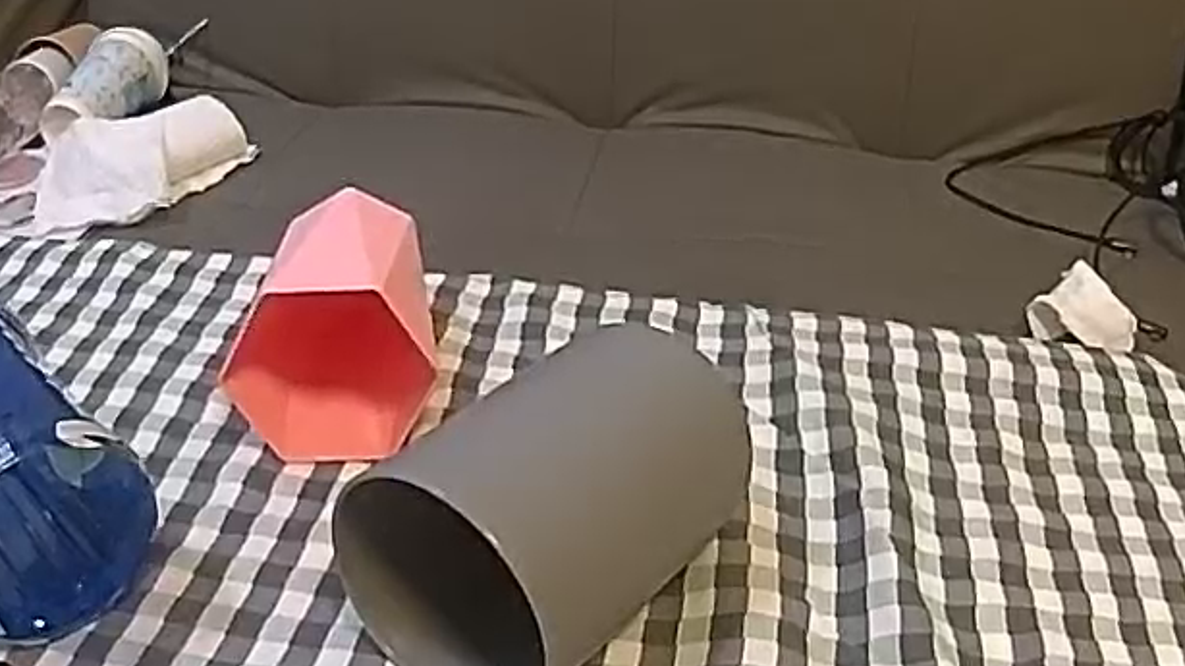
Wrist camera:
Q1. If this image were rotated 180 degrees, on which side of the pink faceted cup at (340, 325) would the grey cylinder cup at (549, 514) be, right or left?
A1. left

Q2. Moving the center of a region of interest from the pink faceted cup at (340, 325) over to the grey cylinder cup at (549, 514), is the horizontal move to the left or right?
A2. right

